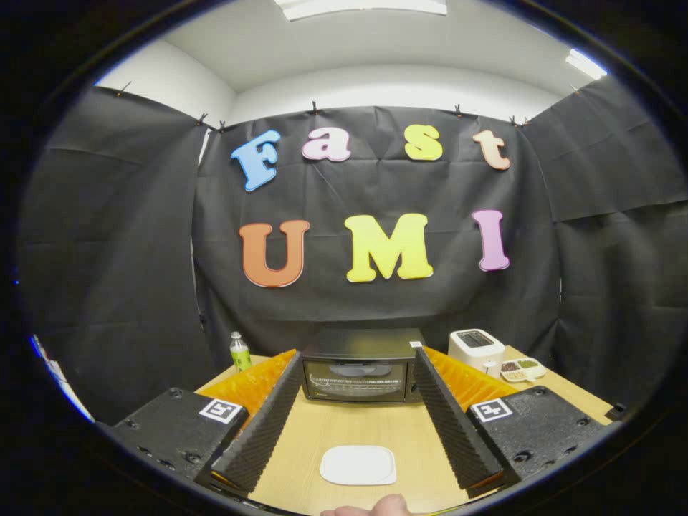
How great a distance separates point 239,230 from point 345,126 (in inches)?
30.31

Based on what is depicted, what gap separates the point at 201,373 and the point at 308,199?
3.444 ft

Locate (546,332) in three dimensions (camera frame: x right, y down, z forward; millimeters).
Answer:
(1019, 435, 758)

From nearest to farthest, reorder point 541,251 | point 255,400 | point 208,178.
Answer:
point 255,400 < point 541,251 < point 208,178

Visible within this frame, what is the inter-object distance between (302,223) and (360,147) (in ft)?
1.61

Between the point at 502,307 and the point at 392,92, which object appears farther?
the point at 392,92

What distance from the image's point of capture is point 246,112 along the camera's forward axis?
44.05 inches

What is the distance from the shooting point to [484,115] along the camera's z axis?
94.7 centimetres

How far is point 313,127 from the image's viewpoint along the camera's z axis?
988mm

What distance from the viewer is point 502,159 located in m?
0.86

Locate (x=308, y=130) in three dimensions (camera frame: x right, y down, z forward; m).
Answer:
(-0.192, -0.737, 0.988)

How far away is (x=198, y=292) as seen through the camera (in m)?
0.92

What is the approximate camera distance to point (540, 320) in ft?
2.53

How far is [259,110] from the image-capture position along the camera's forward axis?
1.11 meters

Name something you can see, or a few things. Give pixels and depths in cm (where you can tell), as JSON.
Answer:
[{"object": "empty-looking plate", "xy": [357, 464]}, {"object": "oven", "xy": [360, 367], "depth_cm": 49.9}]

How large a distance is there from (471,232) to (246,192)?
3.369ft

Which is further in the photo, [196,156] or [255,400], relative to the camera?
[196,156]

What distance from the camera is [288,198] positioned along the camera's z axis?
3.133ft
